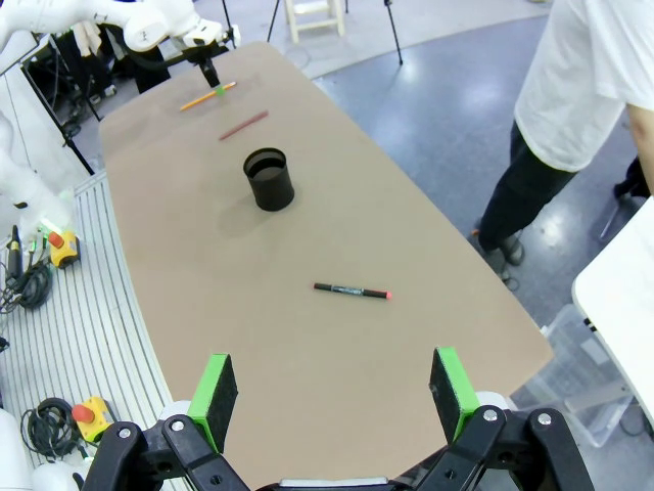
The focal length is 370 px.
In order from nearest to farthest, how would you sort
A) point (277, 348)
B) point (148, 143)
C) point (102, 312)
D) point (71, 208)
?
1. point (277, 348)
2. point (102, 312)
3. point (148, 143)
4. point (71, 208)

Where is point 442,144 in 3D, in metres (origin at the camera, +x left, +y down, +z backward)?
(-0.668, -0.630, -2.007)

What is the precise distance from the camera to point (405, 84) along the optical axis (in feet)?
7.580

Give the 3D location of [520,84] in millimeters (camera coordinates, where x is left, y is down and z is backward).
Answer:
(-1428, -1251, -2276)

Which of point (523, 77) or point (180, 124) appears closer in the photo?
point (180, 124)

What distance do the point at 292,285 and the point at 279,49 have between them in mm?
2638

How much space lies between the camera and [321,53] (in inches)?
100.99

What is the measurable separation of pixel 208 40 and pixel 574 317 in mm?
1649

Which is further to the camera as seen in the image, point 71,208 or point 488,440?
point 71,208

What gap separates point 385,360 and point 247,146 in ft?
1.856

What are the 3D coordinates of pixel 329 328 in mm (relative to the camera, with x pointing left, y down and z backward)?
(-4, 124, -607)

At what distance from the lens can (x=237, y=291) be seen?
2.152 feet

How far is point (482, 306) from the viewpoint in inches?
23.64

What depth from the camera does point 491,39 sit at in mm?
2608

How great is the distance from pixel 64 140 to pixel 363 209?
1202 millimetres

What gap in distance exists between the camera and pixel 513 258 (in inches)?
62.89

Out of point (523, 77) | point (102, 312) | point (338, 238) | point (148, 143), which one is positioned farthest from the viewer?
point (523, 77)

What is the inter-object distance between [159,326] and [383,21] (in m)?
3.153

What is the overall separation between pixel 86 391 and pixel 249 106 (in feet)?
2.703

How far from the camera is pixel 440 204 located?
1.807 metres

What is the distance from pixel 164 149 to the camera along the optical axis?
0.859 metres

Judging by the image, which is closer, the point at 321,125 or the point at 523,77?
the point at 321,125

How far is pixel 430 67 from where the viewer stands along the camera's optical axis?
2.402 m
